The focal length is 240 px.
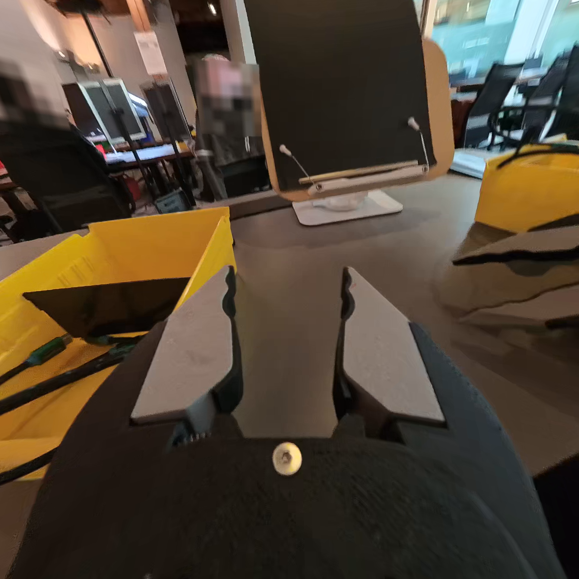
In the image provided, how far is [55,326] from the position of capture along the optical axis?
28.7cm

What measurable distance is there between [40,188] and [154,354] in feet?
7.687

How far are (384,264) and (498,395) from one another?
0.699ft

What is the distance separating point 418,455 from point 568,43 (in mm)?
7886

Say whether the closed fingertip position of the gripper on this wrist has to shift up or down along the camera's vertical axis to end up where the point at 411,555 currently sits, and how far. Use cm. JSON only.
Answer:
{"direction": "down", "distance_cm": 5.7}

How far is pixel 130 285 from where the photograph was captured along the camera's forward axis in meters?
0.254

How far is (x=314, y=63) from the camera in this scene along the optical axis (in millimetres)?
405

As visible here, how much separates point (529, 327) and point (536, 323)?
2.95 inches

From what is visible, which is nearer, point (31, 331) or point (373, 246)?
point (31, 331)

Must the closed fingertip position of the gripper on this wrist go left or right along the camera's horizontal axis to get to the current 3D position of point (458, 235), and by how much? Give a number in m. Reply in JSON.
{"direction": "right", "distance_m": 0.287}

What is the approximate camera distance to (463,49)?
4.846 m

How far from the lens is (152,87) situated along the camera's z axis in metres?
1.455

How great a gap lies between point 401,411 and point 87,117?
2.883 metres

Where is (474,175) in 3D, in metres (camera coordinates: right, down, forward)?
(0.477, -0.293, 0.627)

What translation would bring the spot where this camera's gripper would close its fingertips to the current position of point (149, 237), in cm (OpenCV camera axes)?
(-21.1, -6.4, 21.6)

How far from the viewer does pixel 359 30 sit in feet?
1.347

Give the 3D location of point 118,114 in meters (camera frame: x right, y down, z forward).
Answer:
(-1.044, -1.068, 1.485)

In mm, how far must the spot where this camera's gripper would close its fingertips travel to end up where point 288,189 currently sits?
309

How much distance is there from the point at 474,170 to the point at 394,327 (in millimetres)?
789

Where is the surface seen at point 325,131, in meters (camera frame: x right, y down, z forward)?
(0.062, -0.268, 0.413)

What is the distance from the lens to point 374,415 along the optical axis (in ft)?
0.212

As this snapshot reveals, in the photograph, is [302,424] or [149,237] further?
[149,237]

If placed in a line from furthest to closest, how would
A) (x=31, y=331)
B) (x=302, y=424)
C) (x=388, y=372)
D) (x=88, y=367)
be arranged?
1. (x=31, y=331)
2. (x=302, y=424)
3. (x=88, y=367)
4. (x=388, y=372)

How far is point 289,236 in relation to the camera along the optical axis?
0.481 m

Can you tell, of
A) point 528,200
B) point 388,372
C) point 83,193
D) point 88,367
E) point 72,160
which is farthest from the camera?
point 83,193

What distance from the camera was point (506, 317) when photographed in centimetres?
21.2
